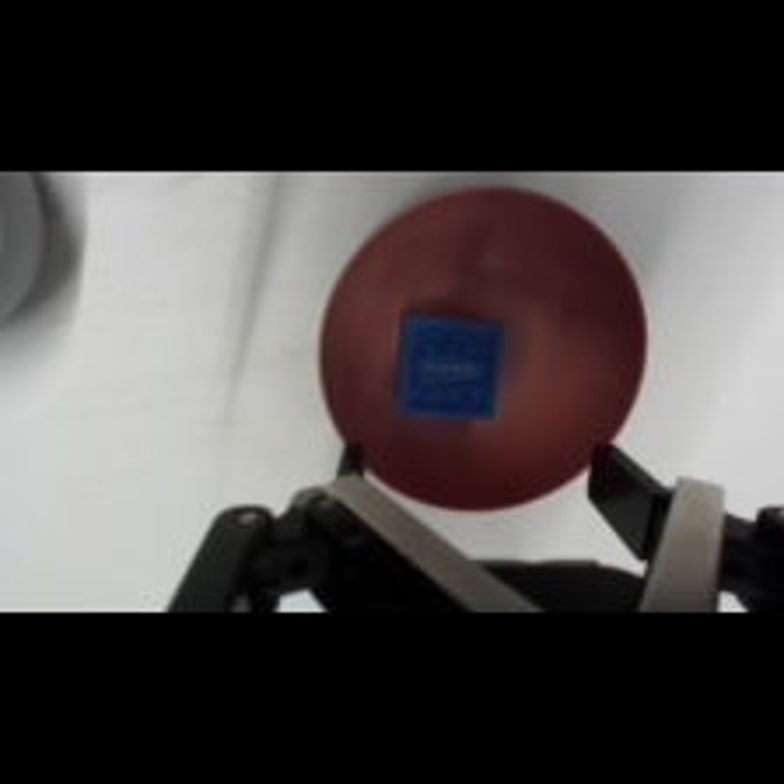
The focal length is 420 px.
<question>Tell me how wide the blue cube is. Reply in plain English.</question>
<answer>Roughly 2.2 in.</answer>
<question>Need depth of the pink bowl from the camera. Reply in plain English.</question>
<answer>Roughly 9.6 in.</answer>
